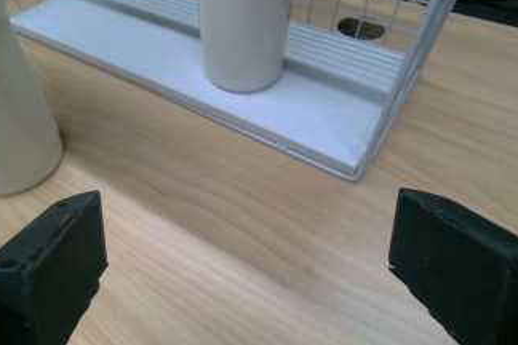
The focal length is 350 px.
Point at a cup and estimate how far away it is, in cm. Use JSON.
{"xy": [243, 15], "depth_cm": 22.5}
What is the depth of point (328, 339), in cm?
17.9
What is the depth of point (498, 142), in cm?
26.0
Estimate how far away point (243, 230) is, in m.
0.220
